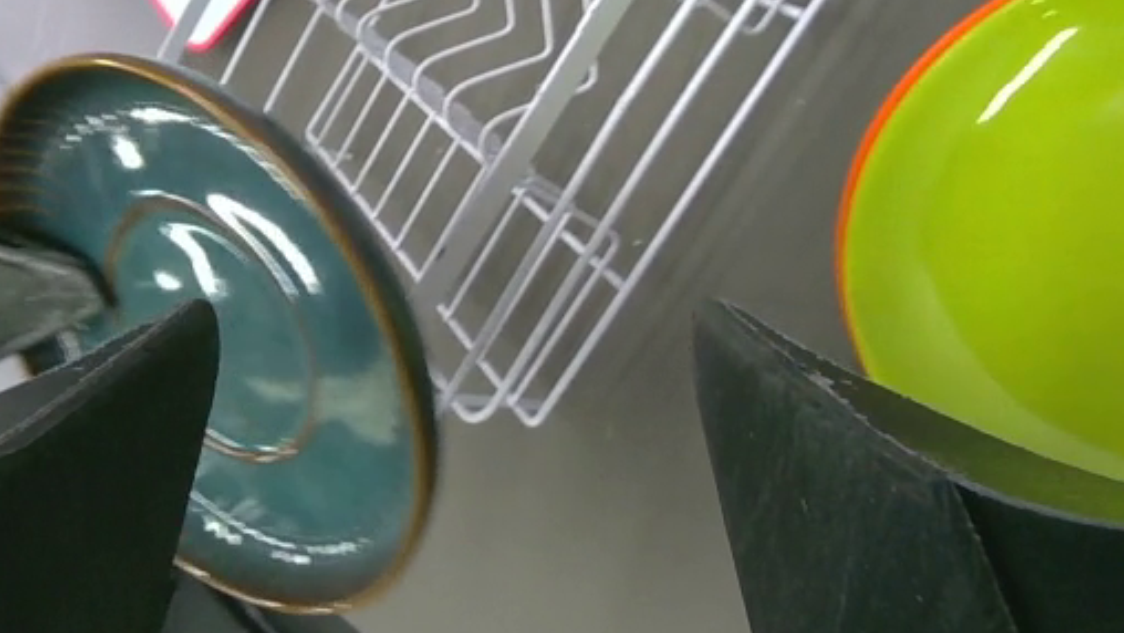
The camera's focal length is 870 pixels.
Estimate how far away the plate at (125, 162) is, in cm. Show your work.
Real span ≈ 12.7 cm
Edge pixels: (78, 57), (382, 585)
Span in pixels = √((382 - 78)² + (585 - 57)²) = 609 px
Depth = focal length · real span / span in pixels = 870 · 12.7 / 609 = 18.1 cm
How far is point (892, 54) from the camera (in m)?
0.281
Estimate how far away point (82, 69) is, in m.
0.176
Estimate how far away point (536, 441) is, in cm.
34.0
